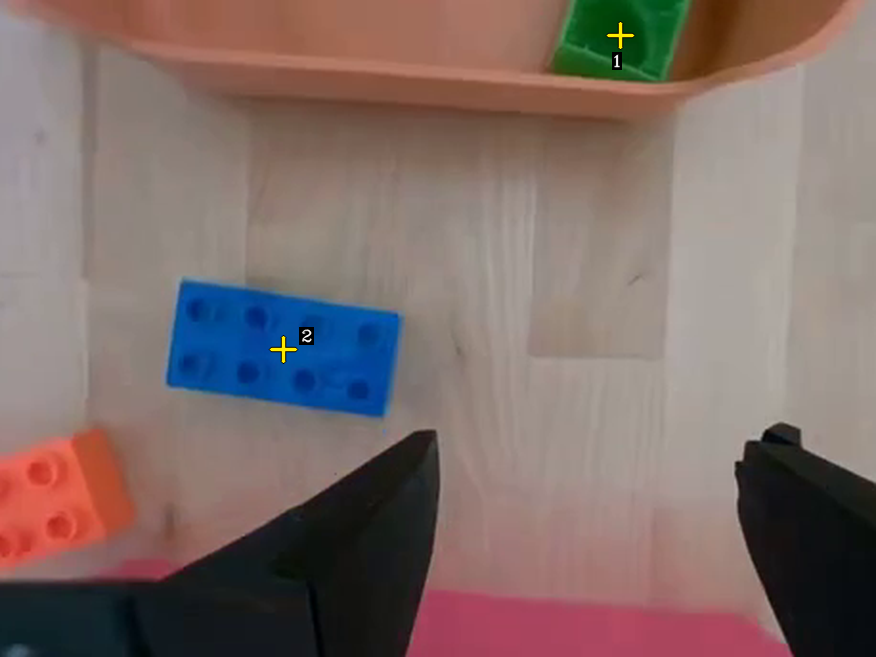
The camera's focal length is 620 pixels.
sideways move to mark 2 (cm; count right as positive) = -7.9
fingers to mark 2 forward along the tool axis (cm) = 7.1
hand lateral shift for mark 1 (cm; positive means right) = 1.8
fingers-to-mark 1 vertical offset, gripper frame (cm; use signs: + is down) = -7.8
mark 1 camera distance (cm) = 18.2
